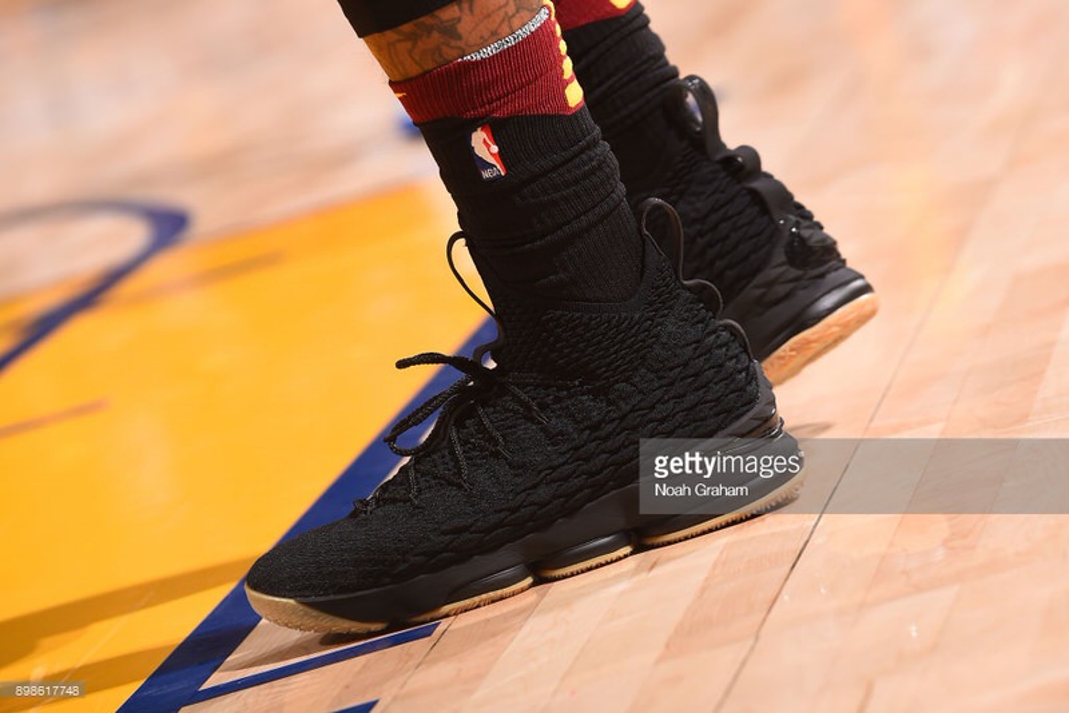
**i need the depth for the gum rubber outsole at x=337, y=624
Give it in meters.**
1.215 m

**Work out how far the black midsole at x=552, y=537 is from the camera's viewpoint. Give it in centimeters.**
121.8 cm

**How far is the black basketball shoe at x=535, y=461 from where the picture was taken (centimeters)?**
121.9 cm

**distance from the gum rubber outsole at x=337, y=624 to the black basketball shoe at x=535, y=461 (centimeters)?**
14.8 cm

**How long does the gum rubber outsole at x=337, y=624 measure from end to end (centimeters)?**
31.3 cm

